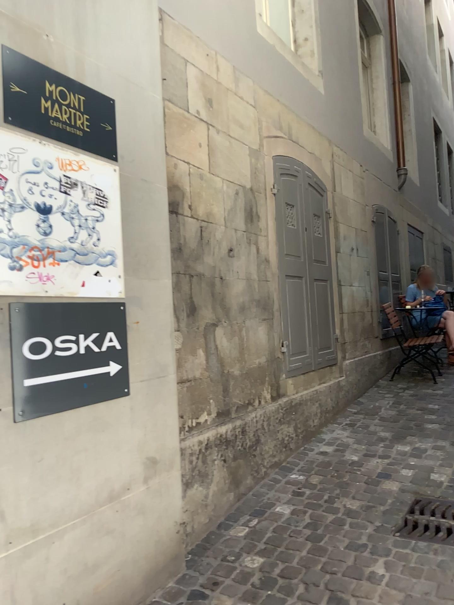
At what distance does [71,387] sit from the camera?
189 centimetres

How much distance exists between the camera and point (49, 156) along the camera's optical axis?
1.86 metres

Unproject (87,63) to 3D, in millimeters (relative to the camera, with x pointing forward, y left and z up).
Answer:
(2078, 581, 981)

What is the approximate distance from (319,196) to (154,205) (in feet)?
8.13

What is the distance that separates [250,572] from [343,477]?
111 cm

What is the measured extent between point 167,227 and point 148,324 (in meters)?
0.55

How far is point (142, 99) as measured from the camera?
2373 mm

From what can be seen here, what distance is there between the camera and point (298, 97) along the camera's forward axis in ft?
14.3

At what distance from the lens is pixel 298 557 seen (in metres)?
2.38

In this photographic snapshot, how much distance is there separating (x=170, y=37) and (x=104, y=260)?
1433 millimetres

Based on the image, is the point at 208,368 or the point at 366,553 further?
the point at 208,368

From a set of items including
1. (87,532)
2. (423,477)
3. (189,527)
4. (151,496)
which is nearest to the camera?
(87,532)

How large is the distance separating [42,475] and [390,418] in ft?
10.7

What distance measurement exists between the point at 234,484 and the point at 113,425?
1210 mm

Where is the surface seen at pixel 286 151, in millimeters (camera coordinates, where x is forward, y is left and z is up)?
(4020, -466, 1197)

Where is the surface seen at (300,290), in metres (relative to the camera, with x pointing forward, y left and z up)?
(4.05, -0.58, 0.08)

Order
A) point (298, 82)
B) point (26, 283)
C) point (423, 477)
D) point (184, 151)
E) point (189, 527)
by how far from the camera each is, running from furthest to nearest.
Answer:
point (298, 82), point (423, 477), point (184, 151), point (189, 527), point (26, 283)

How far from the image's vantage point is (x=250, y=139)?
351 centimetres

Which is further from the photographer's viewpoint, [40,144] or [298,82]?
[298,82]

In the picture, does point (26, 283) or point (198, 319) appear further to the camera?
point (198, 319)

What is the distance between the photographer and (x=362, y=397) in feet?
16.3

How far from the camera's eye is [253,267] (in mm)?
3428

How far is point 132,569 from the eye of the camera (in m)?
2.10
